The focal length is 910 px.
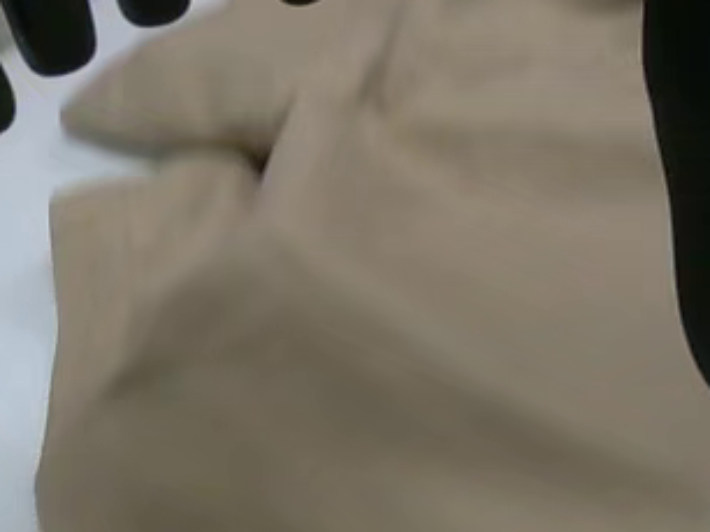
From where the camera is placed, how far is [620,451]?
229 mm

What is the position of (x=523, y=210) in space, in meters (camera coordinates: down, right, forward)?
(-0.018, 0.053, 0.295)

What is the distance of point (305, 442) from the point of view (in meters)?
0.25

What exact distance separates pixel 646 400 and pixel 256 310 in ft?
0.36

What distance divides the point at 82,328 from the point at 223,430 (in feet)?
0.33

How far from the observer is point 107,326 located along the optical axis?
326 millimetres

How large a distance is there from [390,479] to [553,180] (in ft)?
0.40

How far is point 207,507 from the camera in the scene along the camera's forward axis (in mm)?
245

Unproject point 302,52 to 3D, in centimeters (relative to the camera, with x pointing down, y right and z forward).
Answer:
(-9.6, -2.4, 41.1)

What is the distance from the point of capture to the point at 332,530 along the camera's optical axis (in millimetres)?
232

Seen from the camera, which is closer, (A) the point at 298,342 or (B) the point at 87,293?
(A) the point at 298,342

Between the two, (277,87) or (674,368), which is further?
(277,87)

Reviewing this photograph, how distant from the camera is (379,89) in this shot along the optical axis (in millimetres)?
359

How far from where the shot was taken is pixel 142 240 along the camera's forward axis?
0.36 metres

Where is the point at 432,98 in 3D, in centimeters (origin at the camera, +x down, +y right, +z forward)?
(-6.4, 2.9, 35.2)

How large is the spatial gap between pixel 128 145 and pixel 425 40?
166 millimetres

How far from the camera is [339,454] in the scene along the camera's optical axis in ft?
0.81

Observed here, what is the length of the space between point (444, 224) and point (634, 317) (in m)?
0.07

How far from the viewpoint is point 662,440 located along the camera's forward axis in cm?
22.9

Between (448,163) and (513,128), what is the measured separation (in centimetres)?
2.6

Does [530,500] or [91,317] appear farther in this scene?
[91,317]
